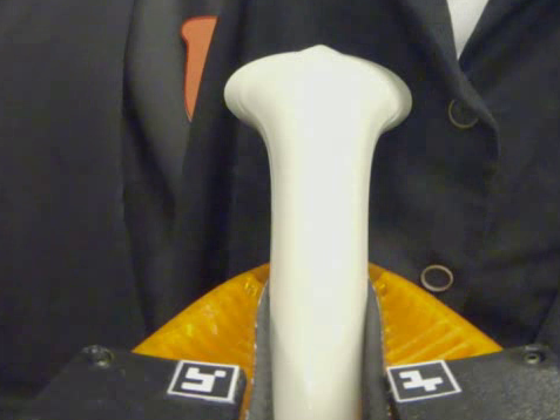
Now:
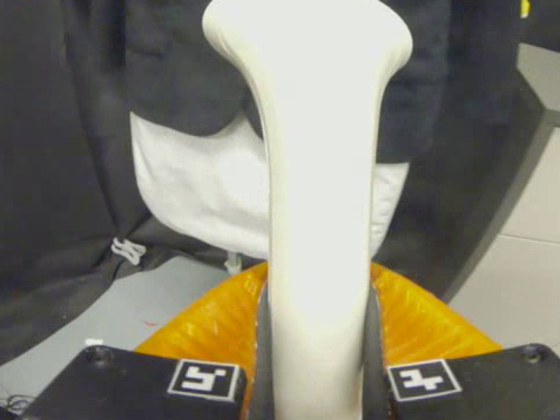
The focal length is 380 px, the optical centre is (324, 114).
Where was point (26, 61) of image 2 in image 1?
[78, 217]
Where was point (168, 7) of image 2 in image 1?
hidden
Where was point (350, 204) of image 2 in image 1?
moved
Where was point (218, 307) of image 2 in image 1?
on the gripper
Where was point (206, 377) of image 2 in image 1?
on the gripper
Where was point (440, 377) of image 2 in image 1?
on the gripper
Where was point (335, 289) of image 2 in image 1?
on the gripper
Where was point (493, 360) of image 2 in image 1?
on the gripper
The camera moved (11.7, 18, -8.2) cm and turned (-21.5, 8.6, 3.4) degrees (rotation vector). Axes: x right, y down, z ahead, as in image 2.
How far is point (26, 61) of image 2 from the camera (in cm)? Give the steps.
Same point in image 1: (78, 217)
Lens distortion: too large to triangulate
Depth ≈ 65.8 cm
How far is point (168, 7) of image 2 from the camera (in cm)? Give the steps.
Same point in image 1: hidden, so can't triangulate
Depth ≈ 33.6 cm
